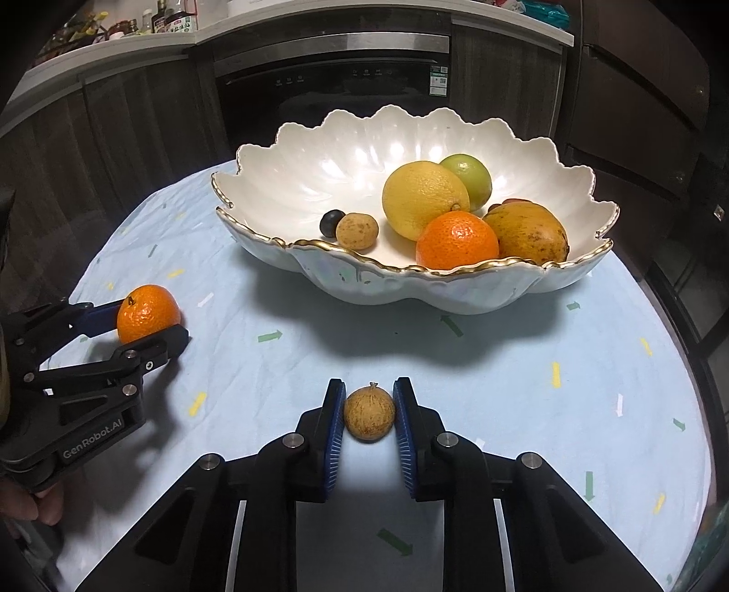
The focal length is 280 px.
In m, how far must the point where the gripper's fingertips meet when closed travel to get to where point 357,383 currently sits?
0.008

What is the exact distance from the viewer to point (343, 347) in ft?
0.477

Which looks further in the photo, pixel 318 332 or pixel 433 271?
pixel 318 332

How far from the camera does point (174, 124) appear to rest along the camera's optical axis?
16.15 inches

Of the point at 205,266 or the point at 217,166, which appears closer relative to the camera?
the point at 205,266

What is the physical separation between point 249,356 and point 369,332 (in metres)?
0.068

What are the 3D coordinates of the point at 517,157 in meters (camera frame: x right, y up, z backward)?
(0.147, 0.153, -0.217)

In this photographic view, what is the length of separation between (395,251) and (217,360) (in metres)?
0.131

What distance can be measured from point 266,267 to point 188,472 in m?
0.156

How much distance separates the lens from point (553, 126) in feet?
1.766

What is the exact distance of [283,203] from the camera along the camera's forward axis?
0.205 meters

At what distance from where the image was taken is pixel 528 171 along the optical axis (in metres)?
0.210

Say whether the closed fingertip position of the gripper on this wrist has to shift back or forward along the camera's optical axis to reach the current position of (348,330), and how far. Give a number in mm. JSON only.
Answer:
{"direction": "forward", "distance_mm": 23}

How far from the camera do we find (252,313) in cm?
16.3

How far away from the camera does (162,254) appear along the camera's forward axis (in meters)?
0.208

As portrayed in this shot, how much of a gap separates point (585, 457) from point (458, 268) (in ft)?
0.378

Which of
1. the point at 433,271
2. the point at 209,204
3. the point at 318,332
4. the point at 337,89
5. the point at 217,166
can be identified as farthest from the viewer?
the point at 337,89

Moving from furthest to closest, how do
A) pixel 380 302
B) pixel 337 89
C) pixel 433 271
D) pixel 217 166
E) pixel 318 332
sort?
1. pixel 337 89
2. pixel 217 166
3. pixel 318 332
4. pixel 380 302
5. pixel 433 271

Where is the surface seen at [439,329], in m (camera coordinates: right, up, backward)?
(0.039, -0.009, -0.150)

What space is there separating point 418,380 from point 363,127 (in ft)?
0.883

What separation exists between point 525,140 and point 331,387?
840 millimetres

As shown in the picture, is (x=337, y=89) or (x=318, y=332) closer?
(x=318, y=332)

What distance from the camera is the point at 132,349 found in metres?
0.104

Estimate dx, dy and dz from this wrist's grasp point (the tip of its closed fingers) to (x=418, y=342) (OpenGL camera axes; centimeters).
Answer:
(2.5, 2.1, -1.6)

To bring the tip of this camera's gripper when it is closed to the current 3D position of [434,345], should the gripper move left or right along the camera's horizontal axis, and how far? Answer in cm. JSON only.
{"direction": "right", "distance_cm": 3.3}

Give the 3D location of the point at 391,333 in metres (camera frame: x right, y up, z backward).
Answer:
(0.012, -0.011, -0.150)

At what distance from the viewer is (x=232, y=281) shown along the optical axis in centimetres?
18.2
